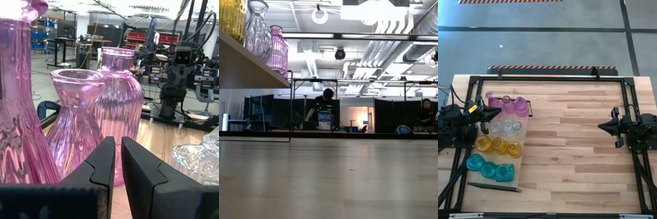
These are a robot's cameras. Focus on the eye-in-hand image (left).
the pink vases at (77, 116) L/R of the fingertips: left
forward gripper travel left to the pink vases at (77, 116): 0.03 metres
